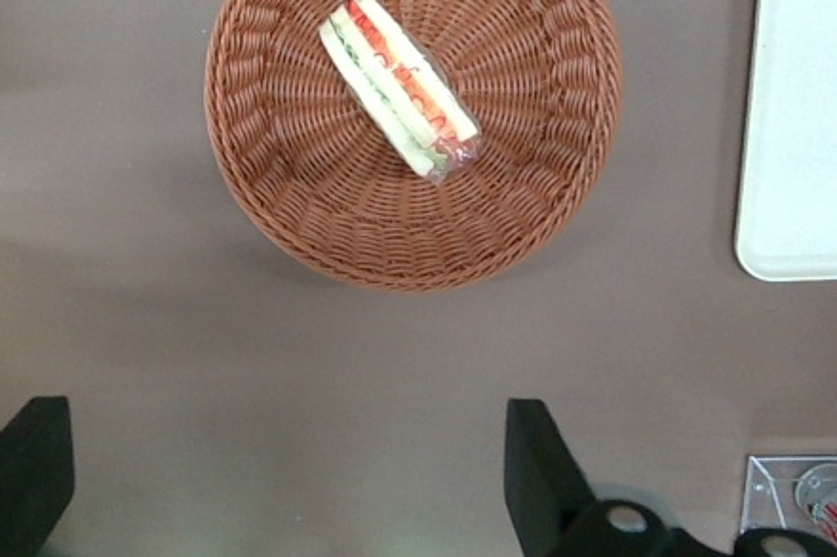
<question>As seen by the hand camera, should the hand move up or down to line up on the round reddish-brown basket located at (x=543, y=42)?
(1) down (2) up</question>
<answer>(2)</answer>
<question>The gripper must shift which way to line up with the round reddish-brown basket located at (x=543, y=42), left or right?
(1) left (2) right</question>
<answer>(2)</answer>
<question>Which direction along each gripper axis, and how far, to get the fingertips on the sandwich located at (x=394, y=82)?
(1) right: 4.4 cm, down: 5.7 cm, forward: 33.4 cm (2) left: 4.4 cm, down: 5.7 cm, forward: 33.4 cm (3) left: 4.4 cm, up: 5.7 cm, forward: 33.4 cm (4) right: 4.4 cm, up: 5.7 cm, forward: 33.4 cm</question>
<answer>(4)</answer>
<question>Give the along-axis distance from the fingertip plane to the round reddish-brown basket located at (x=543, y=42).
(1) 40.6 cm (2) 67.5 cm</question>
<answer>(1)</answer>
